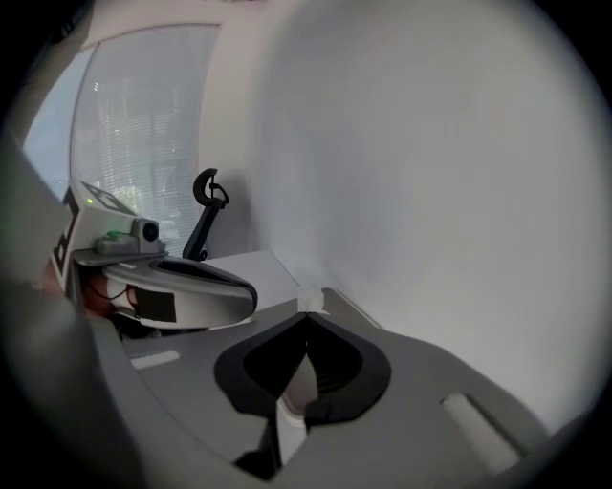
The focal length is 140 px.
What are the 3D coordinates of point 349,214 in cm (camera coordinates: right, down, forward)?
(5.4, -3.6, 17.7)

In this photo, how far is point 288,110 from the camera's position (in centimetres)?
25.6

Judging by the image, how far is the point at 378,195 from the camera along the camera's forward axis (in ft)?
0.45

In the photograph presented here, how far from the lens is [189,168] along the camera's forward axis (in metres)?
0.72

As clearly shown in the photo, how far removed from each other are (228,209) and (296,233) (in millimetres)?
795

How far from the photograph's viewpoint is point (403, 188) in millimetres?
114

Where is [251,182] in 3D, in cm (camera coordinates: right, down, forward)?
(-26.2, -28.0, 62.4)

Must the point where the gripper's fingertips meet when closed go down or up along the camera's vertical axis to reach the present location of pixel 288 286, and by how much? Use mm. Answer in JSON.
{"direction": "down", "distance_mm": 48}

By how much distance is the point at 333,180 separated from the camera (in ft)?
0.62

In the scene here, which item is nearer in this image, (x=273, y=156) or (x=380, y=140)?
(x=380, y=140)

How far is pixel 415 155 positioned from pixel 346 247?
132 mm

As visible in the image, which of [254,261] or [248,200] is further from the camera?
[248,200]

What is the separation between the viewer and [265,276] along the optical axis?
1.127 feet

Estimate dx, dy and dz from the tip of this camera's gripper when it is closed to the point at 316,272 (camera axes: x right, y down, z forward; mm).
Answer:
(26, 4, 159)

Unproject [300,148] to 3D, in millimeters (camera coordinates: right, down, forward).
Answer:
(-12, -177, 243)

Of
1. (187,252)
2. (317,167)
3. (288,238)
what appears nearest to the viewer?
(317,167)

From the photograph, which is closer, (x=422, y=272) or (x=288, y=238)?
(x=422, y=272)

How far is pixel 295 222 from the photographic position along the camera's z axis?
0.30 m

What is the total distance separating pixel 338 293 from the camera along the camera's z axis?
0.715ft

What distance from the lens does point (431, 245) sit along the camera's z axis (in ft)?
0.33

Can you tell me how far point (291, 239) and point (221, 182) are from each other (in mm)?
846

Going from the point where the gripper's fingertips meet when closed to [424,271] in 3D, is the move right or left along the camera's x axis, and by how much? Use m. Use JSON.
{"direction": "right", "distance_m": 0.113}

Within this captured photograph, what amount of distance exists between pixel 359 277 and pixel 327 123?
22.2 cm

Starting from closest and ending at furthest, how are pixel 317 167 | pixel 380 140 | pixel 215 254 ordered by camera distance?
pixel 380 140 < pixel 317 167 < pixel 215 254

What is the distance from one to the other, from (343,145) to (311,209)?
116 mm

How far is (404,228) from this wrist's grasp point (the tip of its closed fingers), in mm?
120

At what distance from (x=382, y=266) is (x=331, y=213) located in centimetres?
10.3
